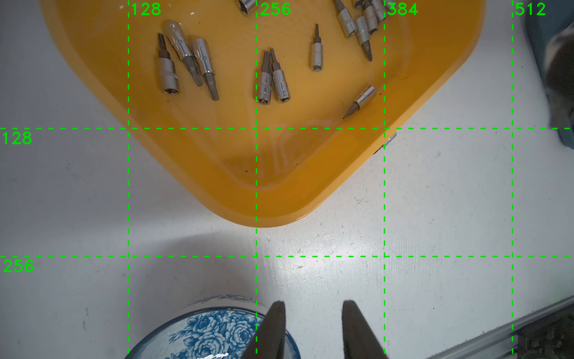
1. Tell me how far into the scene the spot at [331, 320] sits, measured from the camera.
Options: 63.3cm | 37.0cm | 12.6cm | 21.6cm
21.6cm
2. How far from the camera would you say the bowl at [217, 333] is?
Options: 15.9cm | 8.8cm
15.9cm
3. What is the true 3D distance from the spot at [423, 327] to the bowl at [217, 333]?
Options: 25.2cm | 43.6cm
25.2cm
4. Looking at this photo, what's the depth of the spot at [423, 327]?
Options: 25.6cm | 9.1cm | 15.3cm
25.6cm
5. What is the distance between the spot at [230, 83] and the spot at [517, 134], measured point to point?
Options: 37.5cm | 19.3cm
37.5cm
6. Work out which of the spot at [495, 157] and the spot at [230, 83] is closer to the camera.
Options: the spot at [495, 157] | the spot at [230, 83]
the spot at [230, 83]
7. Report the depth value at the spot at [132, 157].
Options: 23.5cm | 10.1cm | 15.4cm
15.4cm
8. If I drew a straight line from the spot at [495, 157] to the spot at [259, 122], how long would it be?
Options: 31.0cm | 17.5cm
31.0cm
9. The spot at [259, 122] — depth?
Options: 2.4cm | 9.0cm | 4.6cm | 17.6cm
17.6cm
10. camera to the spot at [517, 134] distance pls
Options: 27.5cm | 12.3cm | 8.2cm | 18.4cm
27.5cm
